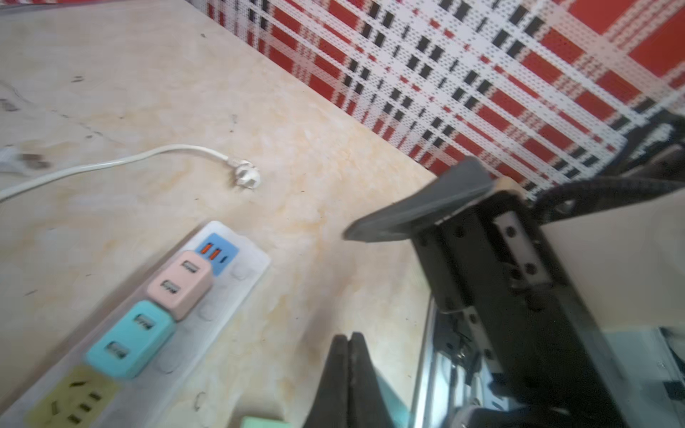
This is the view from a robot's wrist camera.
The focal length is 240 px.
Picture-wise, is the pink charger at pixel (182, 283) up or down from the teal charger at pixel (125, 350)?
Up.
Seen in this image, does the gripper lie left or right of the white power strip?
Right.
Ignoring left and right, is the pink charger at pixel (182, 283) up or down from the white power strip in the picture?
Up.
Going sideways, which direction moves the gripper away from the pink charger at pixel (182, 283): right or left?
Right.
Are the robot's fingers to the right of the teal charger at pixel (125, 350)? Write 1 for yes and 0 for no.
1
